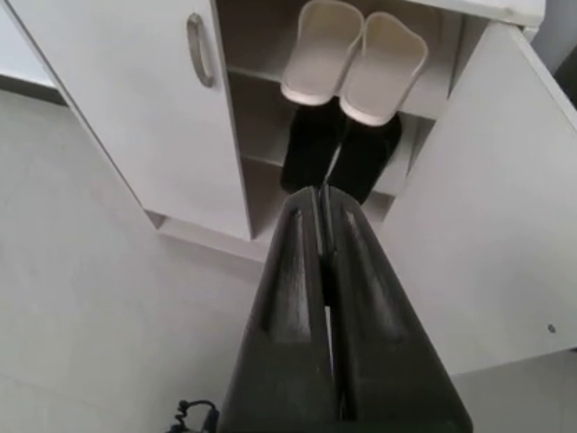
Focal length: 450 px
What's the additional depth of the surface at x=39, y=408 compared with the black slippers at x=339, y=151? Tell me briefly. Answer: Roughly 19.6 cm.
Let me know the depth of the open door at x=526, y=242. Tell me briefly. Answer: Its depth is about 44.0 cm.
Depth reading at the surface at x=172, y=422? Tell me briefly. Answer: Depth: 106.8 cm.
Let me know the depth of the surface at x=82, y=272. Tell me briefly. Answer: That's 121.0 cm.
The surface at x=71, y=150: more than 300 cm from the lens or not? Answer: no
